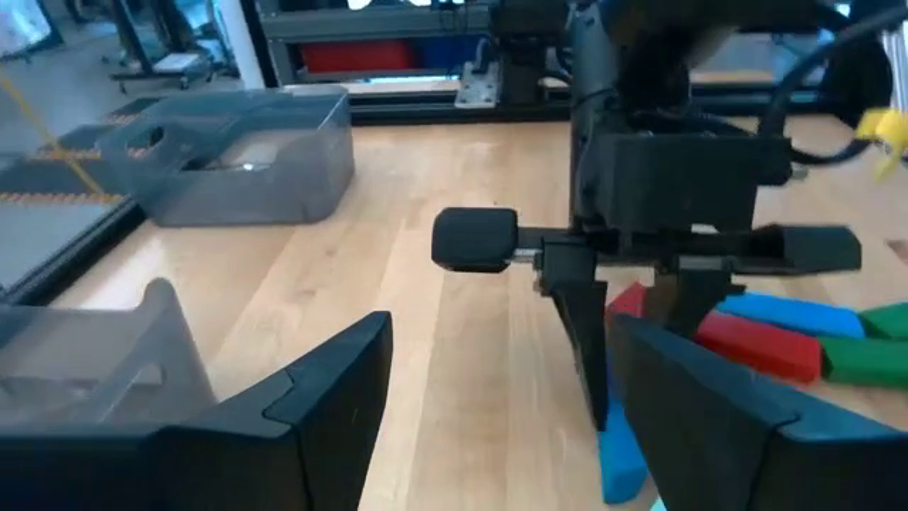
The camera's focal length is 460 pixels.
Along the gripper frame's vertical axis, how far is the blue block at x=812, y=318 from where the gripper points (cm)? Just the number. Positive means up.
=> -7
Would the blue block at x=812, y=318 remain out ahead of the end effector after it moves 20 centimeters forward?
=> No
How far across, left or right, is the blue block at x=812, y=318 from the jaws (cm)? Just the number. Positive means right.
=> +20
